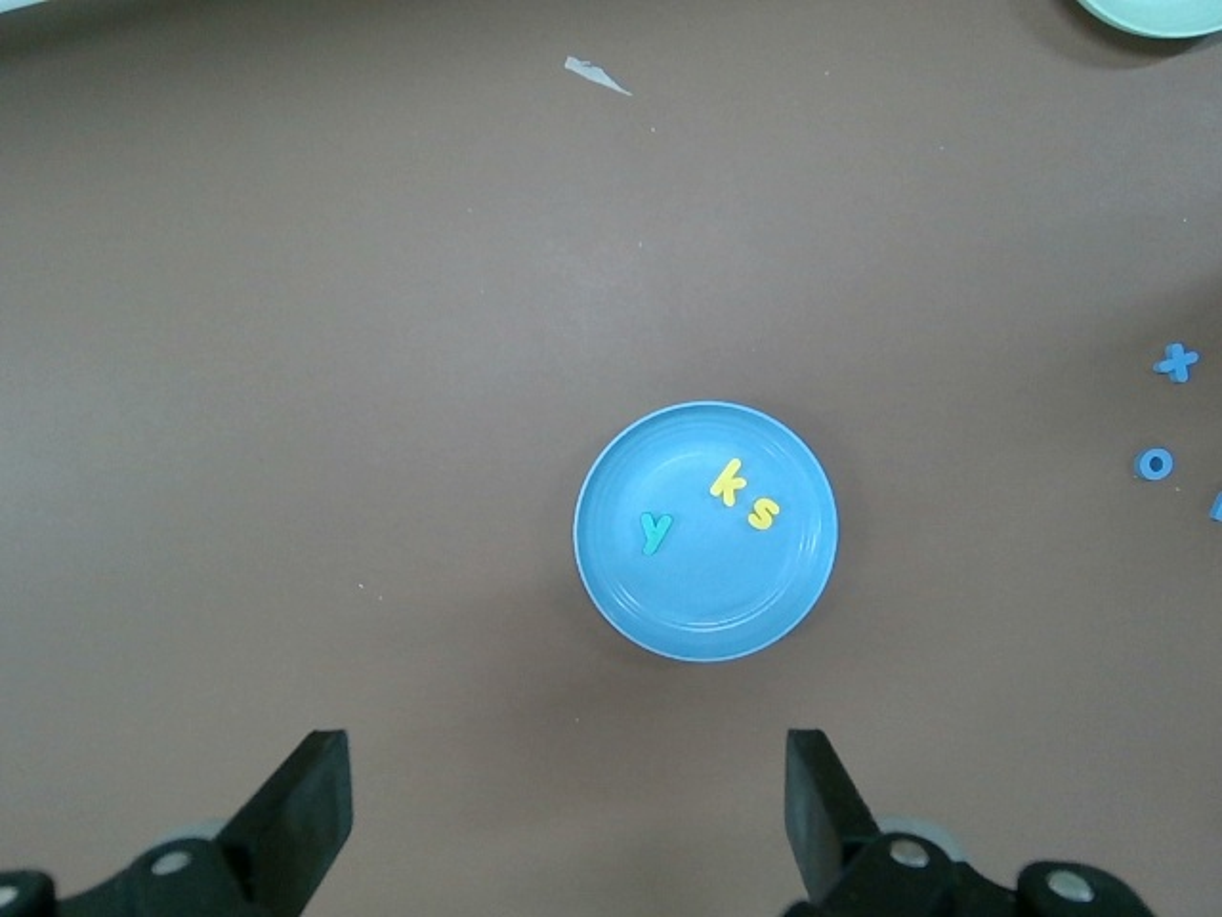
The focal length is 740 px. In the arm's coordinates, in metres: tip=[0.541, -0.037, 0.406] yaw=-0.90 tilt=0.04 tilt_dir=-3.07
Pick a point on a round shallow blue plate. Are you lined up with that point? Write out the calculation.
Round shallow blue plate: at (707, 526)
Spot straight below the gripper: (614, 486)
Offset right in the image ≈ 0.070 m
Offset up in the image ≈ -0.033 m
Image right, in the arm's axes = (cos(yaw), sin(yaw)) = (cos(-0.90), sin(-0.90)) = (0.622, -0.783)
Image up, in the arm's axes = (-sin(yaw), cos(yaw)) = (0.783, 0.622)
Move = offset right × image right + offset up × image up = 0.070 × (0.622, -0.783) + (-0.033) × (0.783, 0.622) = (0.018, -0.075) m
Goal = tip + move = (0.541, -0.037) + (0.018, -0.075) = (0.559, -0.112) m
Length of the move = √(0.018² + (-0.075)²) = 0.077 m
Lined up (within 0.02 m)? 0.077 ≥ 0.02, so no
